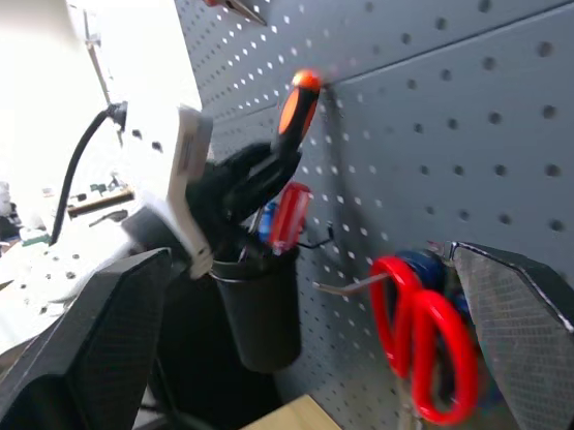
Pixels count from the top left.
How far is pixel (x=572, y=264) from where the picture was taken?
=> About 18.0 centimeters.
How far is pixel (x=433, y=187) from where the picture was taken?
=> About 23.9 centimeters.
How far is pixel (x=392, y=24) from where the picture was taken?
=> About 22.8 centimeters.
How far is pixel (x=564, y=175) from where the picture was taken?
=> About 17.2 centimeters.
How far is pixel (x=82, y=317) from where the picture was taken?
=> About 6.9 centimeters.
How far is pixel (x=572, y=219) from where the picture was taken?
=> About 17.5 centimeters.
